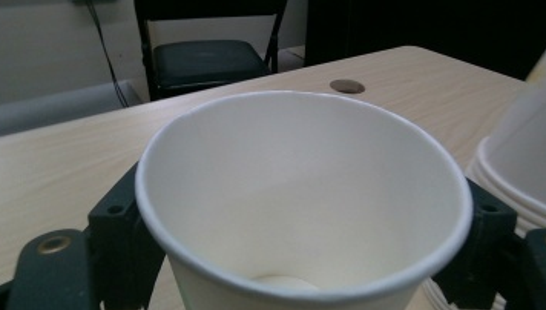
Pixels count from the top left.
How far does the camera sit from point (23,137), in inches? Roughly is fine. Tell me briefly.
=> Seen from the camera, point (23,137) lies at a depth of 13in.
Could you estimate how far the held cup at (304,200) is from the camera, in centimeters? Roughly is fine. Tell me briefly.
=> The distance between the lens and the held cup at (304,200) is 10cm.
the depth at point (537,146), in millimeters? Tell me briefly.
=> From the viewpoint of this photo, point (537,146) is 142mm away.
